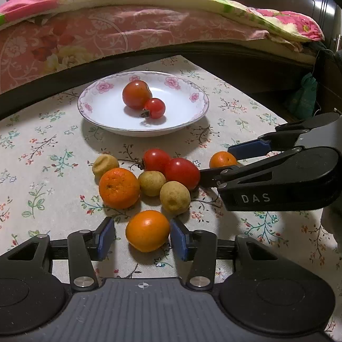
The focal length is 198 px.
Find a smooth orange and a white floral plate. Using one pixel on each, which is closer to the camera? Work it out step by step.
Smooth orange: pixel (147, 230), depth ≈ 13.5 cm
White floral plate: pixel (192, 90), depth ≈ 28.0 cm
Depths: 13.5 < 28.0
Closer to the camera: smooth orange
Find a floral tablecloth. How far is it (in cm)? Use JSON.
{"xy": [12, 171], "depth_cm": 20.7}
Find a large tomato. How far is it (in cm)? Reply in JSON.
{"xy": [136, 94], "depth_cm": 25.1}
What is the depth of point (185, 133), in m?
0.25
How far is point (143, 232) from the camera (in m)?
0.14
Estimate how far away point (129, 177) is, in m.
0.17
